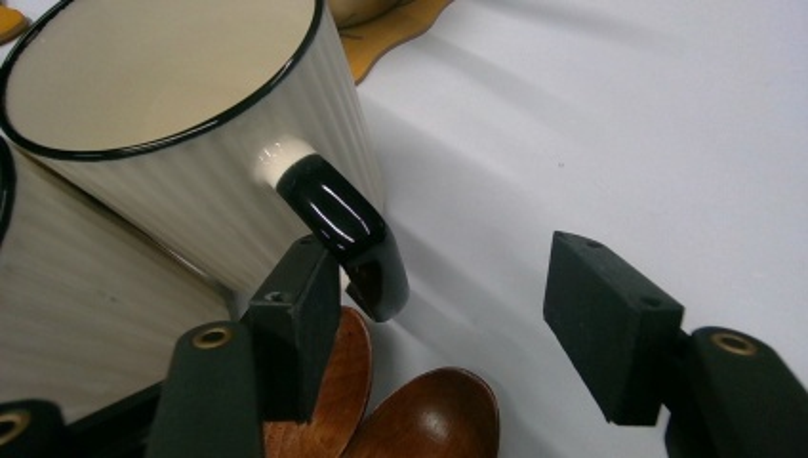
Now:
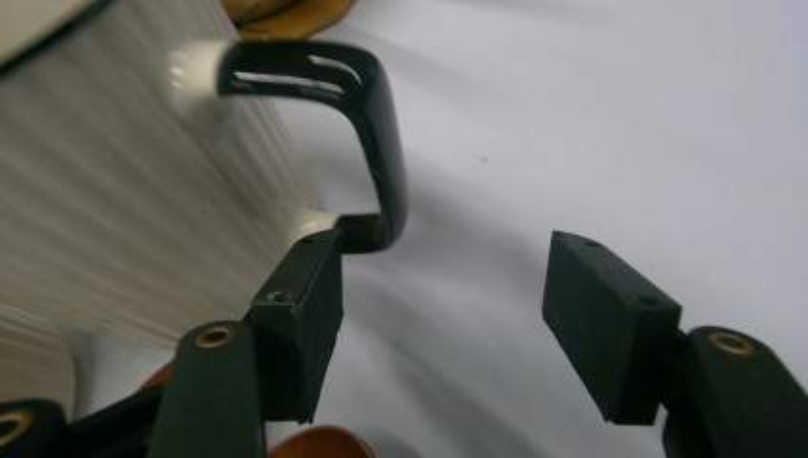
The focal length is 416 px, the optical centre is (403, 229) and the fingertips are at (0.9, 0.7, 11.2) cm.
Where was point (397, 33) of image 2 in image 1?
[479, 46]
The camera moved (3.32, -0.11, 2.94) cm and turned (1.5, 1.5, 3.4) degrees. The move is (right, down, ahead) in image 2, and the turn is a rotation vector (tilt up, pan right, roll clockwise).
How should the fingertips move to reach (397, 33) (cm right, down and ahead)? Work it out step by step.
Match in image 1: (479, 46)
Lens distortion: small
Corrected for the turn = (479, 46) rotated by (-1.5, -1.5, -3.4) degrees = (457, 56)
Shift in x = 457 - 397 = 60 px
Pixels from centre = 457 - 403 = 54 px
Depth = (focal length * move right - pixels from centre * move ahead) / shift = (416 * 3.32 - 54 * 2.94) / 60 = (1381.12 - 158.76) / 60 = 1222.36 / 60 = 20.4 cm
Right of the camera = (x - centre x) * depth / focal length = (397 - 403) * 20.4 / 416 = -0.3 cm
Down from the camera = (y - centre y) * depth / focal length = (33 - 229) * 20.4 / 416 = -9.6 cm
Offset = (right, down, depth) - fingertips = (-0.3, -9.6, 20.4) - (0.9, 0.7, 11.2) = (-1.2, -10.3, 9.2) cm
Would the fingertips close on that exact spot? no
